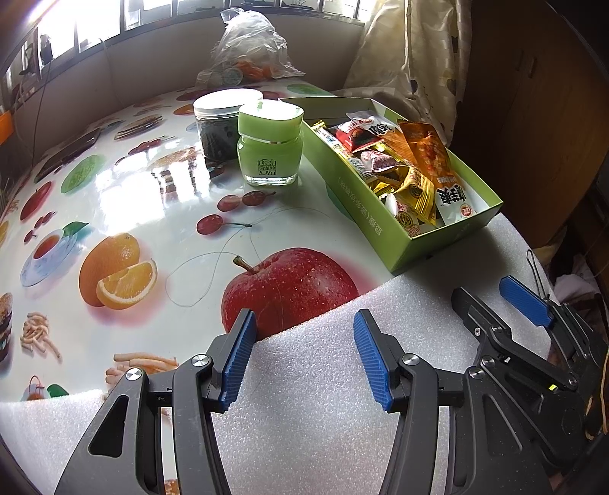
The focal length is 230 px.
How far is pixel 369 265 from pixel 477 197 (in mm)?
156

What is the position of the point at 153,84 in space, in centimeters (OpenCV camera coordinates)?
(-38.0, -43.7, 38.1)

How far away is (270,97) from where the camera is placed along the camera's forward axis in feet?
1.15

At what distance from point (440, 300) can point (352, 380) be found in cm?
8.2

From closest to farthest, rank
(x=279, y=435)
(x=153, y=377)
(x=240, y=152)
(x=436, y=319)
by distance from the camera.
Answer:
(x=153, y=377)
(x=279, y=435)
(x=436, y=319)
(x=240, y=152)

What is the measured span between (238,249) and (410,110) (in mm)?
659

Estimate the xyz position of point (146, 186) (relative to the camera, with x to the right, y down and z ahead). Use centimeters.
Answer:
(-15.4, -6.9, 18.6)

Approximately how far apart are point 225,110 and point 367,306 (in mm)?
192

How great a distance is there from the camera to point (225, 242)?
0.16 metres

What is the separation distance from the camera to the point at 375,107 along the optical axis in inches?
11.14

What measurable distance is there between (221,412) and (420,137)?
0.26 metres

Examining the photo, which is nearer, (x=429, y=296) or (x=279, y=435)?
(x=279, y=435)

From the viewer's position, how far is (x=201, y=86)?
1.277 ft

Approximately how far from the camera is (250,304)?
133 millimetres

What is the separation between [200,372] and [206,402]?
0.037 feet

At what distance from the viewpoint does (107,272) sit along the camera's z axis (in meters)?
0.13

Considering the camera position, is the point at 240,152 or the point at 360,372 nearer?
the point at 360,372

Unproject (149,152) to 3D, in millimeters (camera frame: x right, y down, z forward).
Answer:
(-189, -127, 223)

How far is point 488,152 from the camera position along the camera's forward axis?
1.919 ft

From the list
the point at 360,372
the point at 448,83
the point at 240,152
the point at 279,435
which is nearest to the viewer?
the point at 279,435

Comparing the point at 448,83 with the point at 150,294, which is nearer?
the point at 150,294

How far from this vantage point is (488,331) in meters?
0.09

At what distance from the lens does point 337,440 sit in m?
0.09
